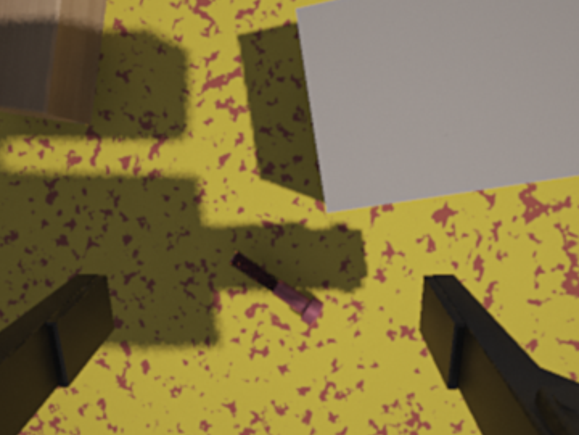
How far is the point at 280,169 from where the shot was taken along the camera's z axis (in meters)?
0.138

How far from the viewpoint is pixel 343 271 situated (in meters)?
0.136

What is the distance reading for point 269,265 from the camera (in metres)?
0.140

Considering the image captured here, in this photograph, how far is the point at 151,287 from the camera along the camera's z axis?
148 mm

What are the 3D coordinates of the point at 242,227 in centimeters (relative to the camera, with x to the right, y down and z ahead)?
(-1.6, 0.4, 14.1)

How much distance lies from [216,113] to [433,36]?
0.078m

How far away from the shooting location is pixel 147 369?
0.150 metres

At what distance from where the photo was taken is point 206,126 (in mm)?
141

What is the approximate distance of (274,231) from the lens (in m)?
0.139

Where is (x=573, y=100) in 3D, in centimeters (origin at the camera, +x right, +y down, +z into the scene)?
(6.3, -2.6, 8.6)

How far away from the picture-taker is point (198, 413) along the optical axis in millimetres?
148

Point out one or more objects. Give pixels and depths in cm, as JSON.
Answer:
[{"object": "block", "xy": [566, 62], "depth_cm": 8.6}, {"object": "bolt", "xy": [279, 289], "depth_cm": 13.2}]
